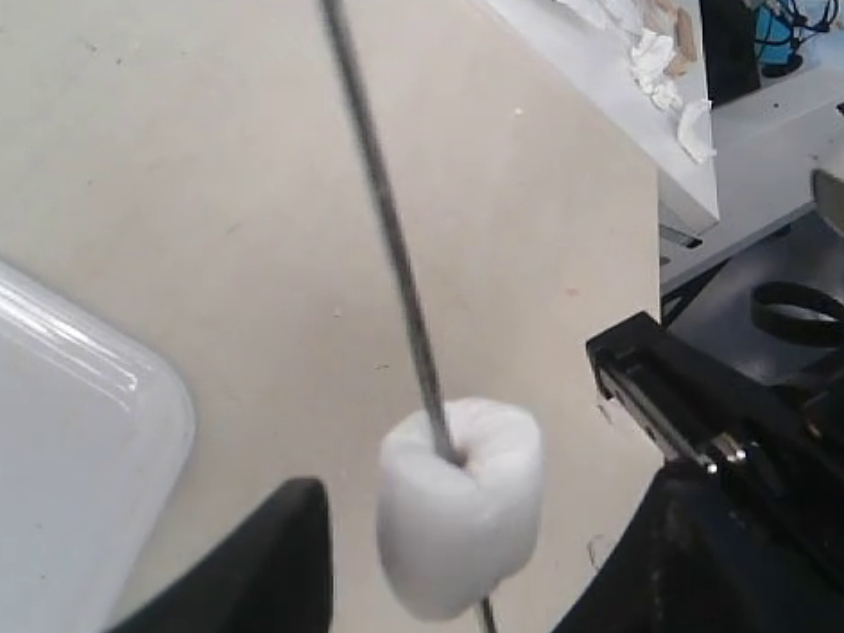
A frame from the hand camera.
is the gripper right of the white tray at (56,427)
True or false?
True
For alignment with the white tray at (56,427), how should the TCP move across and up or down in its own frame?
5.7 in left, 2.7 in down
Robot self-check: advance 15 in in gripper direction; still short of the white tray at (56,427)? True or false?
False
